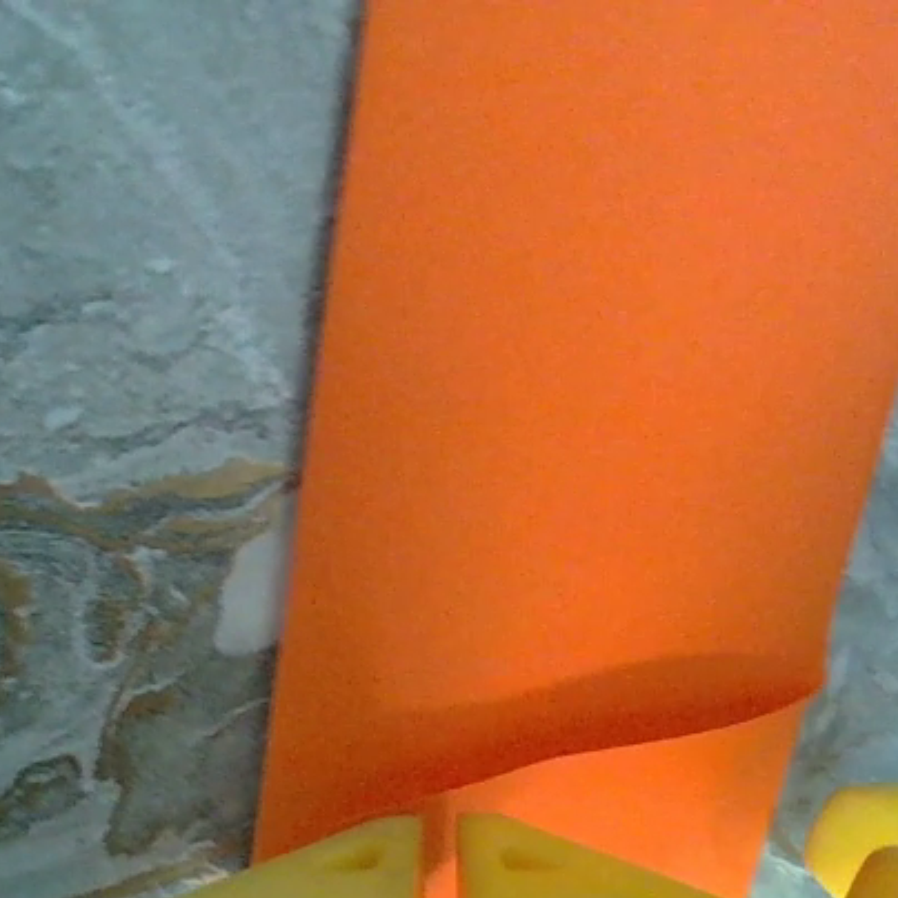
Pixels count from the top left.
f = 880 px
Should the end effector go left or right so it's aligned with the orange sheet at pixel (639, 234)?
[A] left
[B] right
B
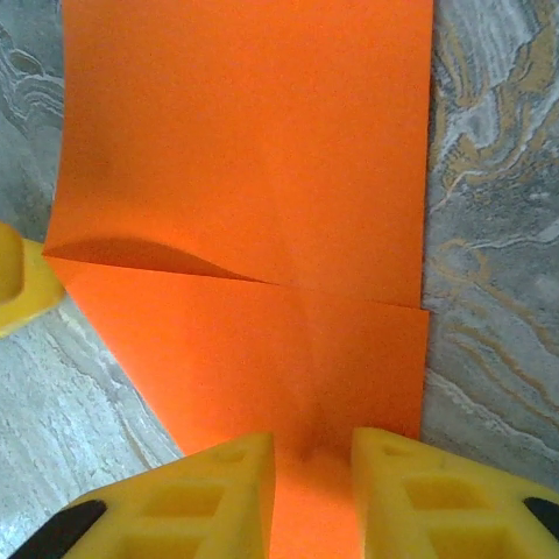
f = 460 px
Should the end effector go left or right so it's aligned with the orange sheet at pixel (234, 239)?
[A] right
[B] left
B
